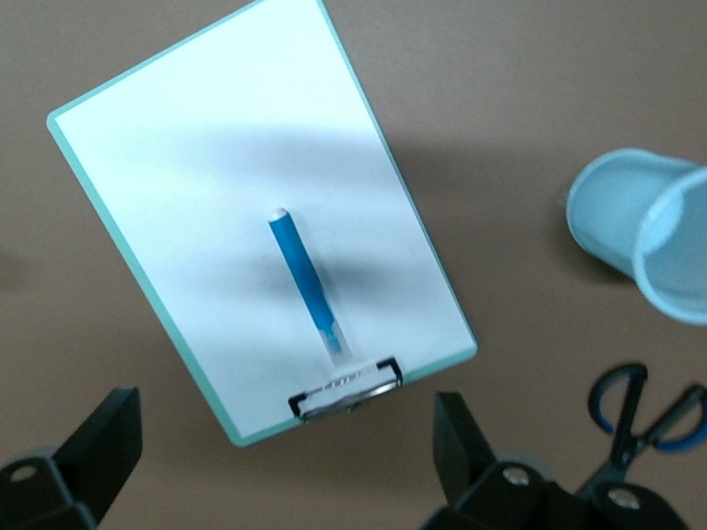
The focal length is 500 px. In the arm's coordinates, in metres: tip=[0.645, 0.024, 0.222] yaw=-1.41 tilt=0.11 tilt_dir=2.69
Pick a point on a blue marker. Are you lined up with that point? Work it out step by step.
Blue marker: pixel (283, 226)
Where the gripper would land: (325, 241)
Gap right in the image ~ -0.030 m
Gap up in the image ~ 0.015 m
Image right, in the arm's axes = (cos(yaw), sin(yaw)) = (cos(-1.41), sin(-1.41)) = (0.160, -0.987)
Image up, in the arm's axes = (-sin(yaw), cos(yaw)) = (0.987, 0.160)
Move = gap right * image right + gap up * image up = -0.030 * (0.160, -0.987) + 0.015 * (0.987, 0.160) = (0.010, 0.032) m
Target = tip + move = (0.645, 0.024) + (0.010, 0.032) = (0.655, 0.056) m
Length of the move = sqrt(0.010**2 + 0.032**2) = 0.034 m
Lined up (within 0.02 m)? 0.034 >= 0.02, so no
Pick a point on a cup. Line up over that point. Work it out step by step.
Cup: pixel (653, 213)
Where the gripper would land: (325, 241)
Gap right in the image ~ 0.181 m
Gap up in the image ~ 0.041 m
Image right, in the arm's axes = (cos(yaw), sin(yaw)) = (cos(-1.41), sin(-1.41)) = (0.160, -0.987)
Image up, in the arm's axes = (-sin(yaw), cos(yaw)) = (0.987, 0.160)
Move = gap right * image right + gap up * image up = 0.181 * (0.160, -0.987) + 0.041 * (0.987, 0.160) = (0.069, -0.172) m
Target = tip + move = (0.645, 0.024) + (0.069, -0.172) = (0.714, -0.148) m
Length of the move = sqrt(0.069**2 + (-0.172)**2) = 0.185 m
Already lined up (within 0.02 m)? 0.185 >= 0.02, so no
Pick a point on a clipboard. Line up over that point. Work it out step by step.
Clipboard: pixel (248, 122)
Where the gripper would land: (325, 241)
Gap right in the image ~ -0.055 m
Gap up in the image ~ 0.090 m
Image right, in the arm's axes = (cos(yaw), sin(yaw)) = (cos(-1.41), sin(-1.41)) = (0.160, -0.987)
Image up, in the arm's axes = (-sin(yaw), cos(yaw)) = (0.987, 0.160)
Move = gap right * image right + gap up * image up = -0.055 * (0.160, -0.987) + 0.090 * (0.987, 0.160) = (0.080, 0.069) m
Target = tip + move = (0.645, 0.024) + (0.080, 0.069) = (0.725, 0.093) m
Length of the move = sqrt(0.080**2 + 0.069**2) = 0.106 m
Already lined up (within 0.02 m)? 0.106 >= 0.02, so no
